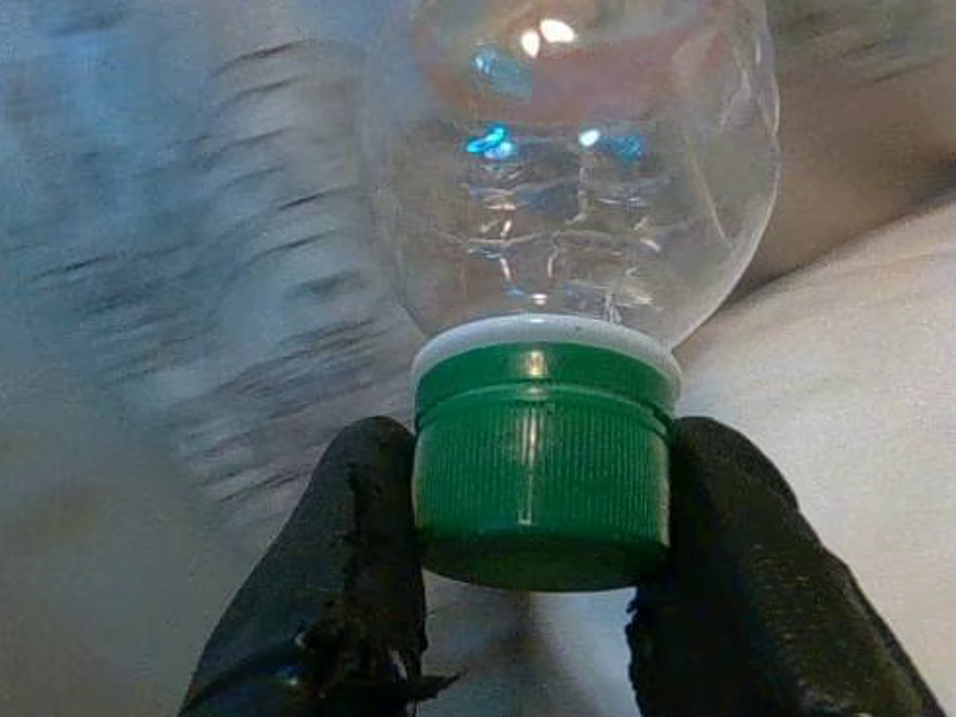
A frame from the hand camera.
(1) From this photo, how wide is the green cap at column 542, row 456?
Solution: 2.7 cm
